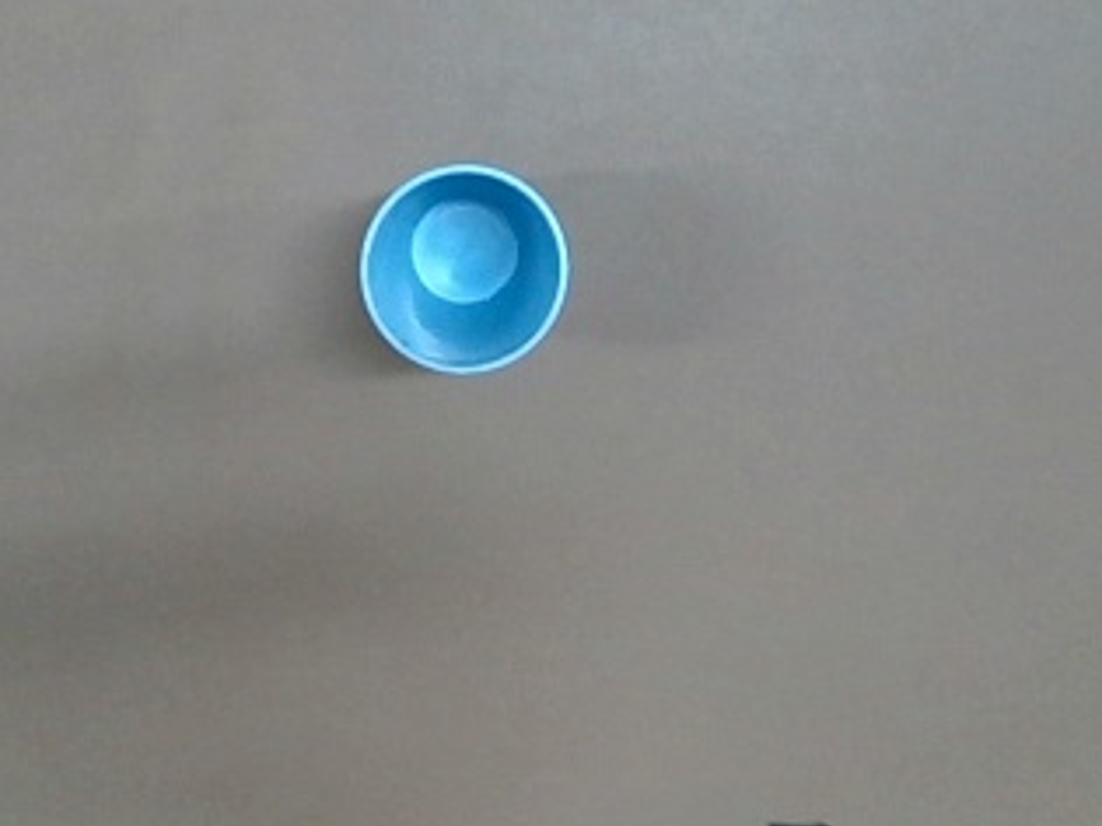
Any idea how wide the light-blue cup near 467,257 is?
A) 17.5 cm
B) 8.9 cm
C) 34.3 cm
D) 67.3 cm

B

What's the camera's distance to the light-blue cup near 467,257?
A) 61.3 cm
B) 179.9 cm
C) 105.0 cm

A

